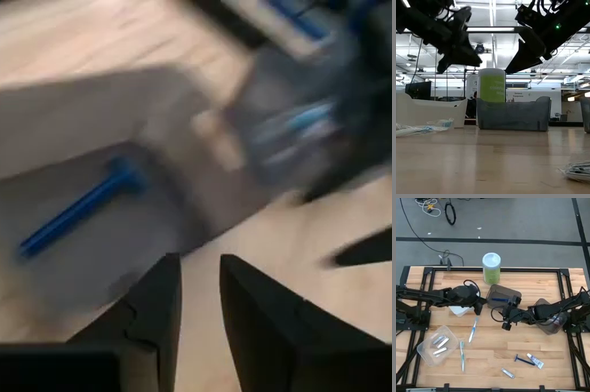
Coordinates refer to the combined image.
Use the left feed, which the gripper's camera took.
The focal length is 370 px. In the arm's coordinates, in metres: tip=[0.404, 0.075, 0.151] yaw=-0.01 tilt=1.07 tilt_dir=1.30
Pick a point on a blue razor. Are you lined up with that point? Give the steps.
Blue razor: pixel (76, 207)
Where the gripper would land if lowered straight down: (77, 386)
Offset right in the picture ~ -0.024 m
Offset up in the picture ~ 0.113 m
Picture right, in the arm's axes = (cos(yaw), sin(yaw)) = (cos(-0.01), sin(-0.01)) = (1.000, -0.010)
Picture up, in the arm's axes = (-sin(yaw), cos(yaw)) = (0.010, 1.000)
Move = offset right * picture right + offset up * picture up = -0.024 * (1.000, -0.010) + 0.113 * (0.010, 1.000) = (-0.023, 0.113) m
New position = tip + move = (0.404, 0.075) + (-0.023, 0.113) = (0.381, 0.188) m
Length of the move = sqrt((-0.023)**2 + 0.113**2) = 0.115 m
Lined up (within 0.02 m)? 0.115 >= 0.02, so no
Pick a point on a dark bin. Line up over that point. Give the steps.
Dark bin: pixel (86, 171)
Where the gripper would land if lowered straight down: (77, 386)
Offset right in the picture ~ -0.020 m (measured in the arm's xy plane; from this camera angle, the point appears right of the landing spot)
Offset up in the picture ~ 0.161 m
Picture right, in the arm's axes = (cos(yaw), sin(yaw)) = (cos(-0.01), sin(-0.01)) = (1.000, -0.010)
Picture up, in the arm's axes = (-sin(yaw), cos(yaw)) = (0.010, 1.000)
Move = offset right * picture right + offset up * picture up = -0.020 * (1.000, -0.010) + 0.161 * (0.010, 1.000) = (-0.018, 0.161) m
New position = tip + move = (0.404, 0.075) + (-0.018, 0.161) = (0.386, 0.236) m
Length of the move = sqrt((-0.018)**2 + 0.161**2) = 0.162 m
Lined up to begin with (within 0.02 m)? 0.162 >= 0.02, so no
